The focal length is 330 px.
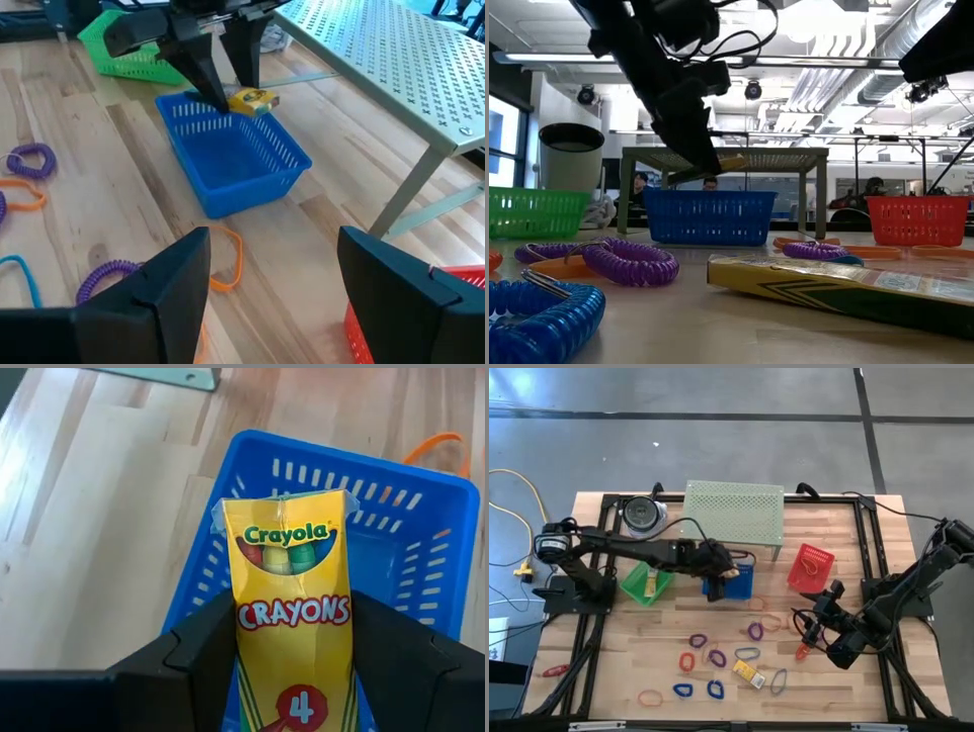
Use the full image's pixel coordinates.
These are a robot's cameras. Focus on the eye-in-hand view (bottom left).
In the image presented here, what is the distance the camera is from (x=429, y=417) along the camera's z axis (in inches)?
8.20

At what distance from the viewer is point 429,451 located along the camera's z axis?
0.664ft

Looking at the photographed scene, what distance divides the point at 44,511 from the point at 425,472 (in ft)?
0.750

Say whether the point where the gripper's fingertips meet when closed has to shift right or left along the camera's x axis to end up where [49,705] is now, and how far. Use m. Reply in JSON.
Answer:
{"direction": "left", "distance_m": 0.038}

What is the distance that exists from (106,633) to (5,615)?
6.7 centimetres

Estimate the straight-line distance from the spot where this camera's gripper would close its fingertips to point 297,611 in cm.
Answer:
2.0

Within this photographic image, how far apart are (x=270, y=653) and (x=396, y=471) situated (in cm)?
10.2

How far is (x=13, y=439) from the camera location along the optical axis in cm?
24.4

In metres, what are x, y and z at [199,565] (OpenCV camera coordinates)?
(-0.019, 0.007, 0.148)

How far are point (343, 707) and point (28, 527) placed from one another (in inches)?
8.82

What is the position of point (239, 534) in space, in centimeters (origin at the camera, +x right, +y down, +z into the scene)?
(-0.1, -0.4, 9.3)

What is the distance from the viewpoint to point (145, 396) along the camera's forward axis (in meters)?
0.240

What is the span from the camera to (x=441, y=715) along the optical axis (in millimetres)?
57

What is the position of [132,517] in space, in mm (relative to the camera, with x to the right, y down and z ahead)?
(-70, -21, 216)

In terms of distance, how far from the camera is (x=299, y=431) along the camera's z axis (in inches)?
8.55

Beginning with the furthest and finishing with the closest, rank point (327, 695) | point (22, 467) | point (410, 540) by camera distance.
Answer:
point (22, 467)
point (410, 540)
point (327, 695)

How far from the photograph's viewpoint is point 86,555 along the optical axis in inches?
8.37

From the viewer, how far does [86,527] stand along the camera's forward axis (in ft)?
0.715

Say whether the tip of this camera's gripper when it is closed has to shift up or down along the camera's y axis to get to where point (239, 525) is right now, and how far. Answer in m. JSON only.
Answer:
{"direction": "up", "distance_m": 0.027}

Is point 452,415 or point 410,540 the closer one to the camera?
point 410,540

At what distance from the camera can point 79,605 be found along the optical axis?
0.204 m

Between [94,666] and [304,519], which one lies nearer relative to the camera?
[304,519]

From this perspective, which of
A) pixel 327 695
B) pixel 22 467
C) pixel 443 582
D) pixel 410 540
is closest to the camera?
pixel 327 695

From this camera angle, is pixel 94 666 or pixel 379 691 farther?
pixel 94 666

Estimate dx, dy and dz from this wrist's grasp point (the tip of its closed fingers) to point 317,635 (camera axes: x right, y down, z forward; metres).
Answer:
(0.004, 0.003, -0.020)

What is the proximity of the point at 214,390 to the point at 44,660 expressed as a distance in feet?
0.677

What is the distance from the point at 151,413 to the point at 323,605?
0.204 m
